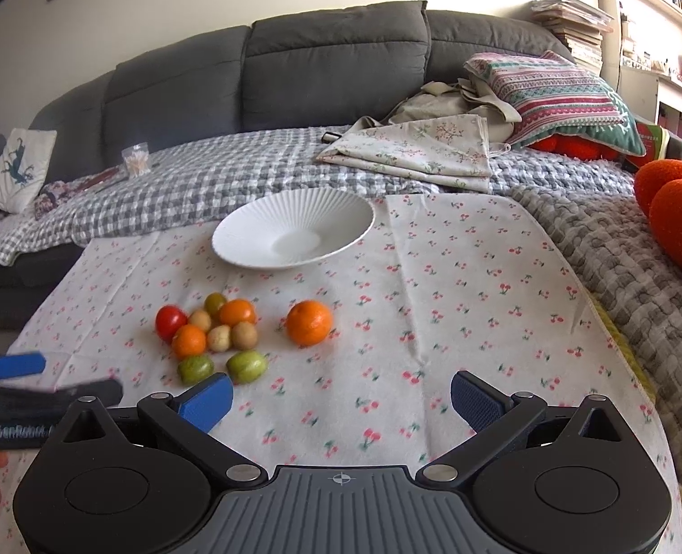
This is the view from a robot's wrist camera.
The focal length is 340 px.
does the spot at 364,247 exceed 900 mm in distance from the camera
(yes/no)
No
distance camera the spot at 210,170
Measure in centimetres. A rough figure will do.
I'd say 59 cm.
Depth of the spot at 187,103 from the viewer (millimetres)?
The spot at 187,103 sits about 930 mm away.
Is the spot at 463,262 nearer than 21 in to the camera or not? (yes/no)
Yes
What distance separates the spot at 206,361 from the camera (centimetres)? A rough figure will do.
I'd say 28 cm.
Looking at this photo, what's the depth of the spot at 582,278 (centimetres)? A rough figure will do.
It's 31 cm away.
